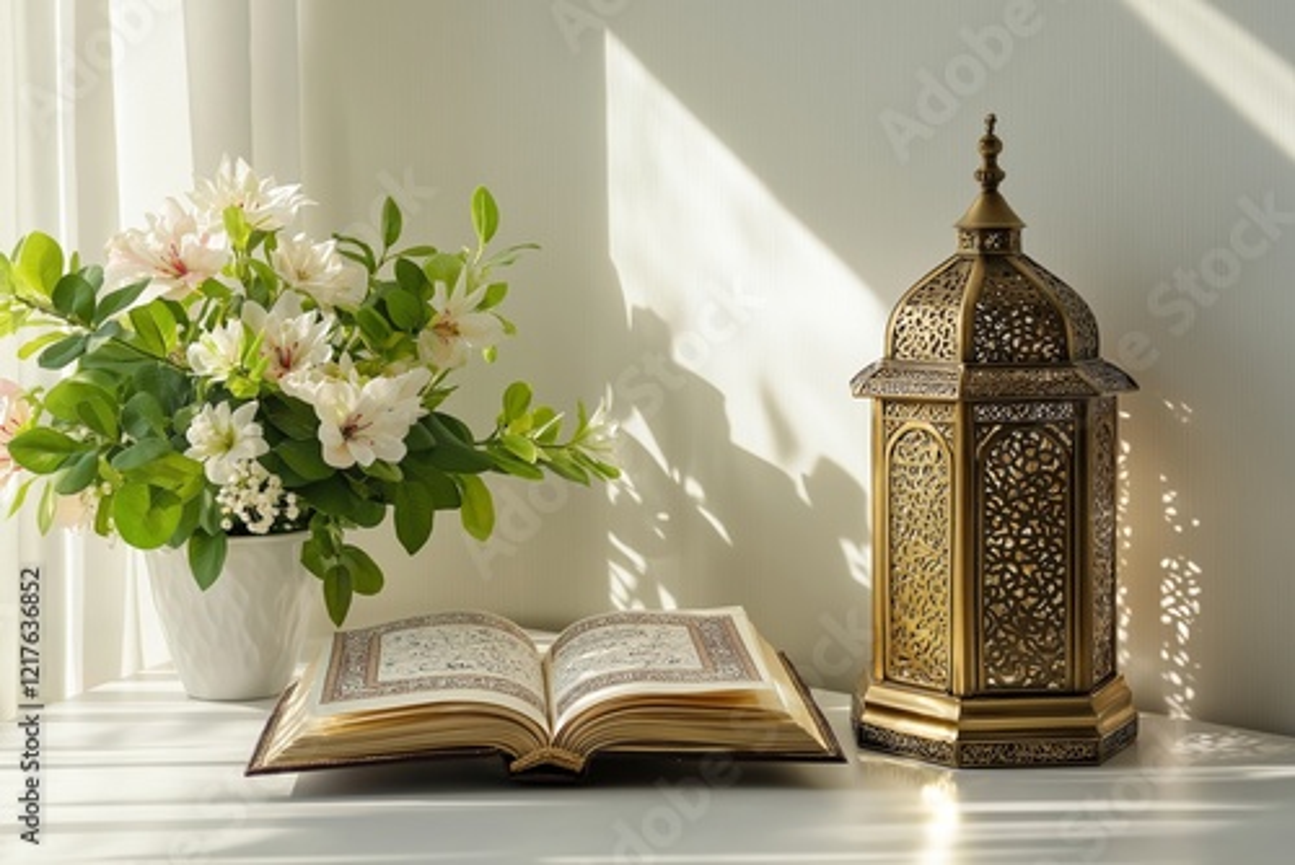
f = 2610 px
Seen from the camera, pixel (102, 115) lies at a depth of 1.815 m.
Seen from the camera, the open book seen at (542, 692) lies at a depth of 1.607 m.
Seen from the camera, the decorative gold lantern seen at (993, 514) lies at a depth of 1.541 m.
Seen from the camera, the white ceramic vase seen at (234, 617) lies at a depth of 1.719 m.
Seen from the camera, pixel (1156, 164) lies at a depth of 1.610 m.
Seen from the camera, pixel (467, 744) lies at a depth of 1.523 m.
